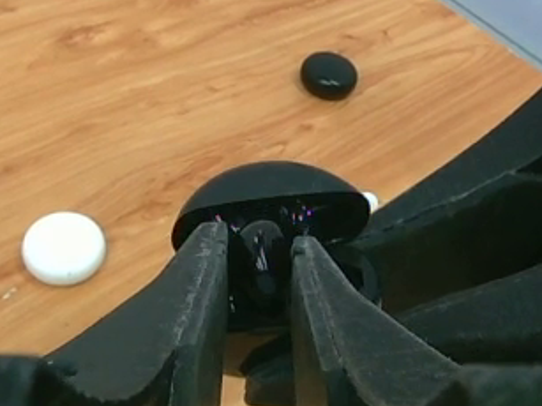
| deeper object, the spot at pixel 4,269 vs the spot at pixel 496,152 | the spot at pixel 4,269 |
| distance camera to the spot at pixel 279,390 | 6 inches |
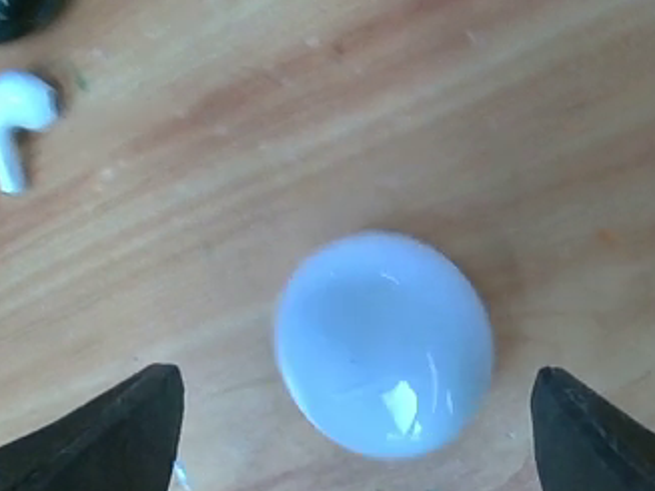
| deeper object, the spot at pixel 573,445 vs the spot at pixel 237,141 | the spot at pixel 237,141 |
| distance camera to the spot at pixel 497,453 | 7 inches |
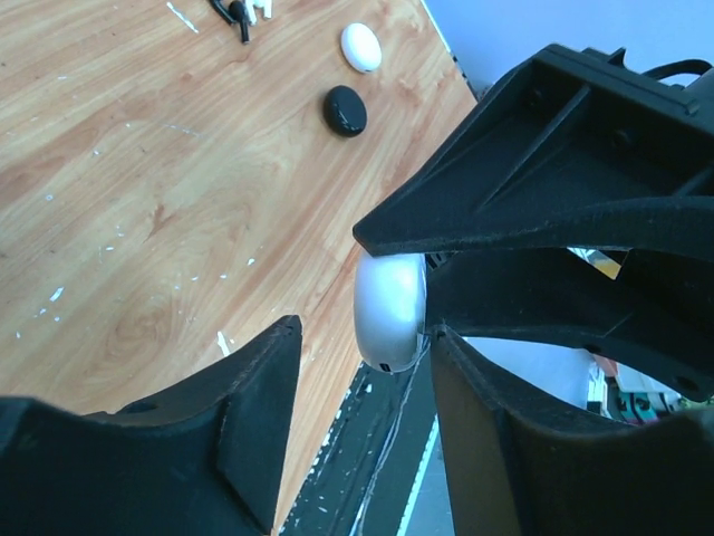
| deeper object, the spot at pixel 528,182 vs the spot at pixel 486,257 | the spot at pixel 486,257 |
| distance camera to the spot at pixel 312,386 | 14 inches |
